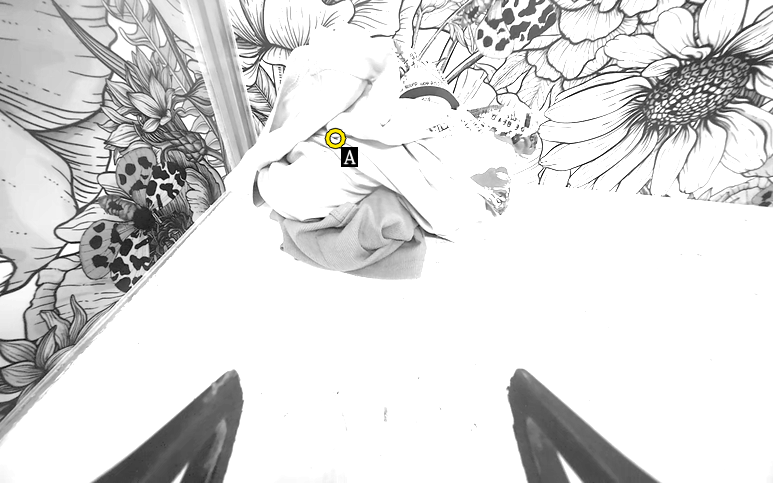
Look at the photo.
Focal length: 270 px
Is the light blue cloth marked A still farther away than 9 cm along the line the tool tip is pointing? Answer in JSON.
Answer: {"answer": true}
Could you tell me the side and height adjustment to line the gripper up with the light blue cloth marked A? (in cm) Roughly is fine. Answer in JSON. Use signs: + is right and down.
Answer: {"right_cm": -4, "down_cm": -5}
